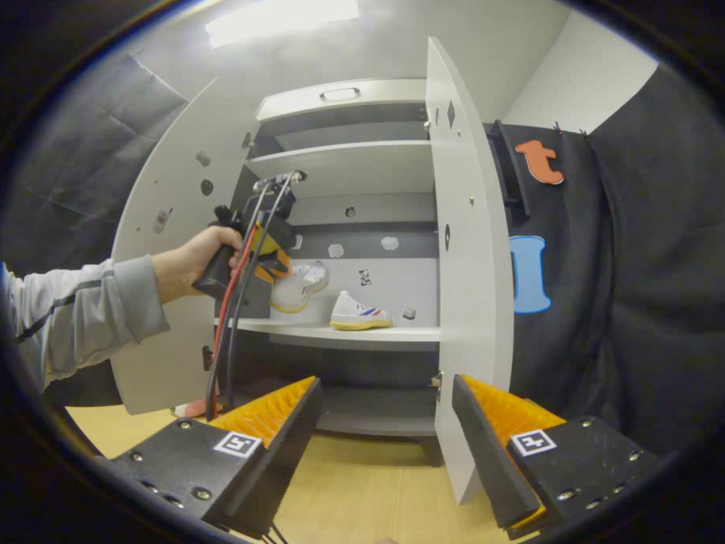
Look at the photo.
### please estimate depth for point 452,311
I'd say 299 millimetres.

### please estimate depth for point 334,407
I'd say 489 millimetres.

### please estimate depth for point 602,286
I'd say 660 millimetres.

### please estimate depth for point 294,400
I'd say 114 millimetres.

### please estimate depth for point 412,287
I'd say 694 millimetres.

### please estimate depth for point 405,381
I'd say 650 millimetres.

